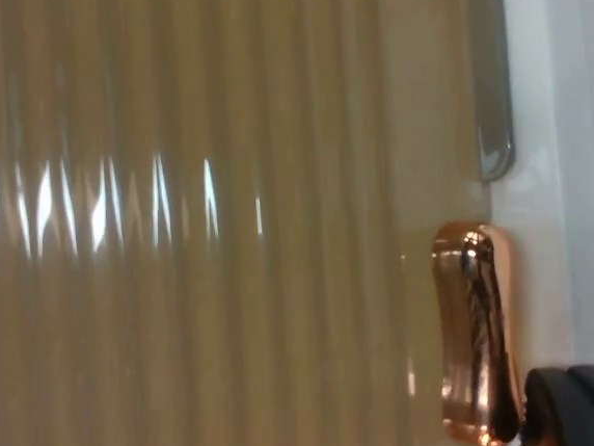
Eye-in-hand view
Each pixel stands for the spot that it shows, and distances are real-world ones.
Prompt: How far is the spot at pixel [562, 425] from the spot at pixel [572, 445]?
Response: 7 millimeters.

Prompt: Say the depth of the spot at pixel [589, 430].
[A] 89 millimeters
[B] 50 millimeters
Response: [A]

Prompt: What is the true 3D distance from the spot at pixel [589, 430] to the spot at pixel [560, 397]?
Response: 11 millimeters.

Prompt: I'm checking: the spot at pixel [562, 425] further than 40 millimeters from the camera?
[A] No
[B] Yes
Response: [B]

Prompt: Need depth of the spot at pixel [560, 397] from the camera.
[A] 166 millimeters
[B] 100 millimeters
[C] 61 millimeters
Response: [B]

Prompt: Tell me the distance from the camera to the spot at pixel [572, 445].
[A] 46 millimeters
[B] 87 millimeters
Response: [B]

